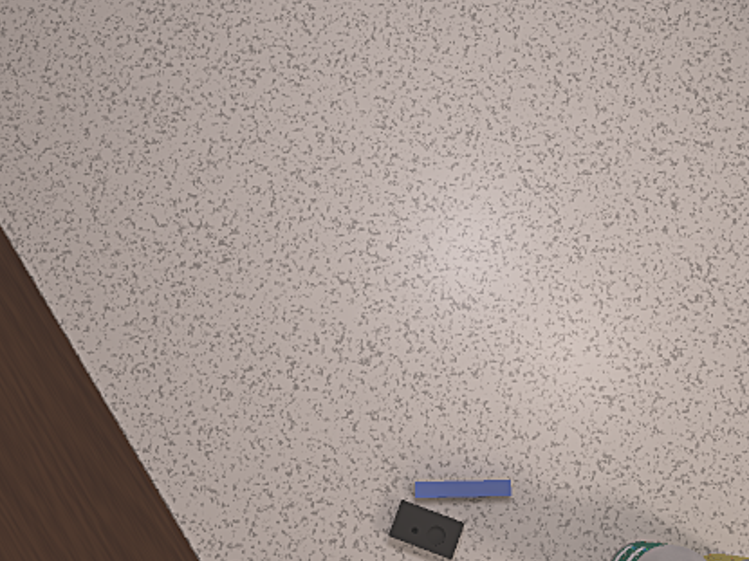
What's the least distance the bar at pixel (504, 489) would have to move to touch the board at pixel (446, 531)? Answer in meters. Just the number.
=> 0.006
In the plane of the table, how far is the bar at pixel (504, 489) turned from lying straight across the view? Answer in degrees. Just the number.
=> 1
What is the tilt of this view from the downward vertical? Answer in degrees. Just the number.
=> 14
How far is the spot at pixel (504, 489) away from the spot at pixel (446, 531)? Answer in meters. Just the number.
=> 0.068
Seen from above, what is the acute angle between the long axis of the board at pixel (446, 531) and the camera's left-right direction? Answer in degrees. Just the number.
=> 21
